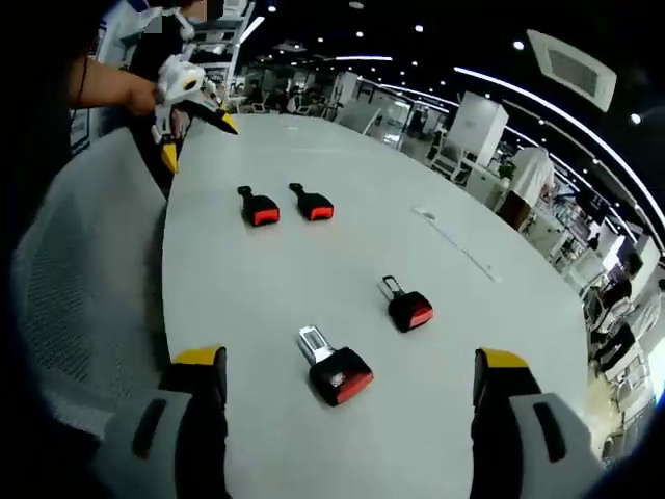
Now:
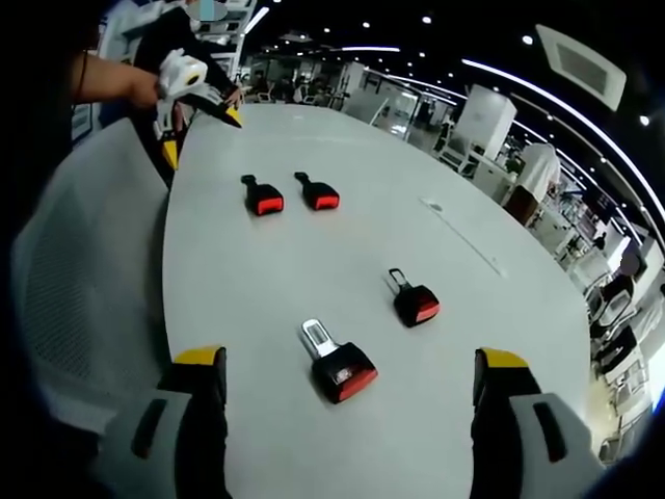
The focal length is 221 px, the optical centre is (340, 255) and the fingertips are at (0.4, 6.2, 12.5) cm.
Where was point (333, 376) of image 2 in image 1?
[330, 379]
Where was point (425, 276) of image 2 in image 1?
[419, 282]
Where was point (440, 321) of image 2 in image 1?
[434, 326]
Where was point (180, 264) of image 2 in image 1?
[177, 274]
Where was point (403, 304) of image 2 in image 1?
[397, 310]
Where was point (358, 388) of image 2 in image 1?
[356, 391]
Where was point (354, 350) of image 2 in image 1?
[351, 355]
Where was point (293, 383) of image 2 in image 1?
[291, 387]
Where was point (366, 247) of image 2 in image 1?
[360, 256]
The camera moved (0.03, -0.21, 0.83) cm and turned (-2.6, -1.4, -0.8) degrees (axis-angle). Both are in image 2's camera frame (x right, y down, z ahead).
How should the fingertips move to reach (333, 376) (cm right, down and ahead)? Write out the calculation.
Match in image 1: (330, 379)
Lens distortion: too large to triangulate
Estimated depth ≈ 17.2 cm
Right of the camera ≈ -0.6 cm
Down from the camera ≈ 10.6 cm
Offset = (right, down, depth) - fingertips = (-0.6, 10.6, 17.2) - (0.4, 6.2, 12.5) = (-1.0, 4.4, 4.7) cm
Is that point where the fingertips would close? no
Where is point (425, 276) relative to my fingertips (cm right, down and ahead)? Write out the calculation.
Match in image 1: (419, 282)
Lens distortion: small
With the camera's turn undone = (419, 282) rotated by (2.6, 1.4, 0.8) degrees = (424, 273)
Parallax in y = 273 - 276 = -3 px, too small to triangulate
Estimated depth ≈ 34.0 cm
Right of the camera ≈ 13.8 cm
Down from the camera ≈ 3.4 cm
Offset = (right, down, depth) - fingertips = (13.8, 3.4, 34.0) - (0.4, 6.2, 12.5) = (13.4, -2.8, 21.5) cm
Is that point where the fingertips would close? no
